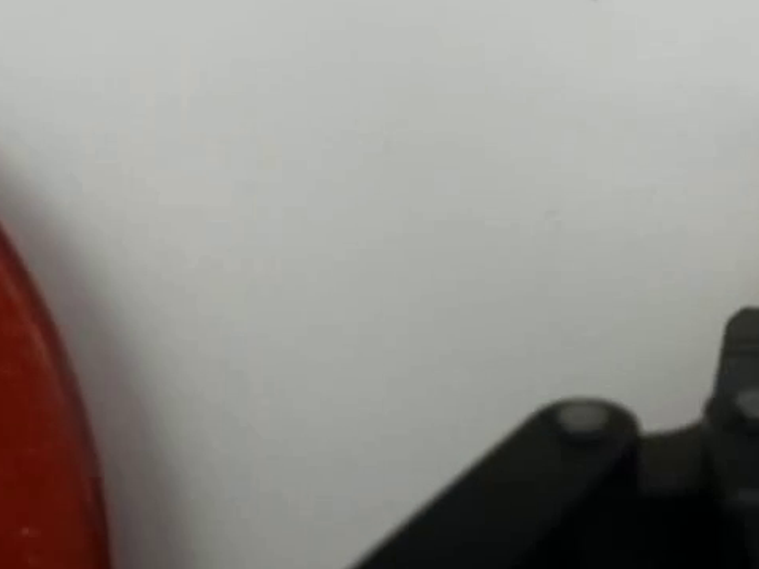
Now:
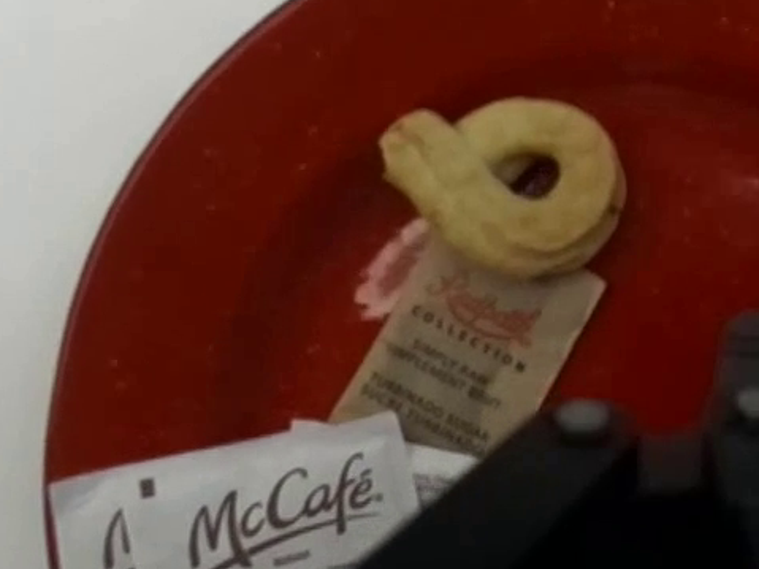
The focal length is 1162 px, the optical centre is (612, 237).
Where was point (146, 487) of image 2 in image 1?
out of view
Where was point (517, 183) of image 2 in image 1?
out of view
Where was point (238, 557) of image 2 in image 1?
out of view
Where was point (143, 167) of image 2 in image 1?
out of view
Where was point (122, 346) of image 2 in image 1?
out of view
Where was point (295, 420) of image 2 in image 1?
out of view
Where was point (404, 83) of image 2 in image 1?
out of view
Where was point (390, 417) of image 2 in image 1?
out of view
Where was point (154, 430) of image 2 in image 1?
out of view
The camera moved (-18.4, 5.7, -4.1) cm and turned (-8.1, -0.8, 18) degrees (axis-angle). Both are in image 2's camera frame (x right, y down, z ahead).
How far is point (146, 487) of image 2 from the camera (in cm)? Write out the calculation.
Same point in image 1: out of view, so can't triangulate
Depth by eye ~ 26.7 cm
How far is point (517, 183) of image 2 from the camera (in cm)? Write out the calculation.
Same point in image 1: out of view, so can't triangulate
Depth by eye ~ 27.4 cm
